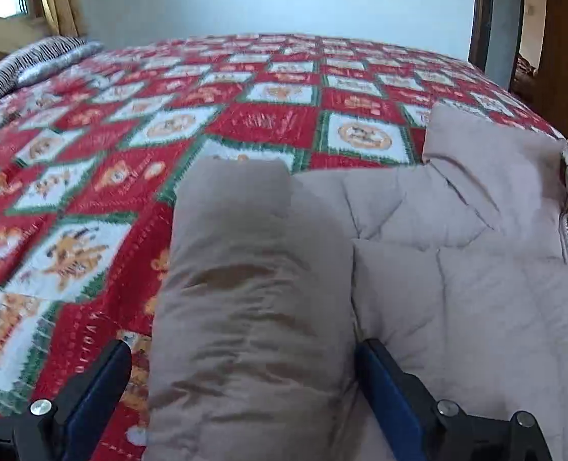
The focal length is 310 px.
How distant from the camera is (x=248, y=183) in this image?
109mm

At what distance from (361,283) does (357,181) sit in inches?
3.10

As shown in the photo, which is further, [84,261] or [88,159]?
[88,159]

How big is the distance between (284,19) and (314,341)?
2056mm

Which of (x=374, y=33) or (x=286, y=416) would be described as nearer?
(x=286, y=416)

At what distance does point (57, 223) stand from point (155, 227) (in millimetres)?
96

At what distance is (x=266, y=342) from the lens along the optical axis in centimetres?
7.8

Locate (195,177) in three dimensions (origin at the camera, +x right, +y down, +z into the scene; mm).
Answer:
(-33, -21, 113)

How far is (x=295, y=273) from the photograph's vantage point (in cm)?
9.3

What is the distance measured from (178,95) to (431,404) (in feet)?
1.38

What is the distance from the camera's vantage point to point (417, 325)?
11.2 cm

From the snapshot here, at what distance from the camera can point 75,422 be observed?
5.3 cm

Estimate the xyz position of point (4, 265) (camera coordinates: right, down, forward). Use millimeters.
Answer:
(-198, 21, 155)

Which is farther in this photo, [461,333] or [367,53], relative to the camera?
[367,53]

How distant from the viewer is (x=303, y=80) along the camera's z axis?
0.42m

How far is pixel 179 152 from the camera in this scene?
0.24m

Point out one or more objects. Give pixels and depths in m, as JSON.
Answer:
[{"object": "striped pillow", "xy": [11, 67], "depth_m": 0.689}, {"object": "red patterned bedspread", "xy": [45, 221], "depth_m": 0.191}, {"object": "beige quilted puffer jacket", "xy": [491, 293], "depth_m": 0.129}]

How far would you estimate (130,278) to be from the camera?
14.4cm
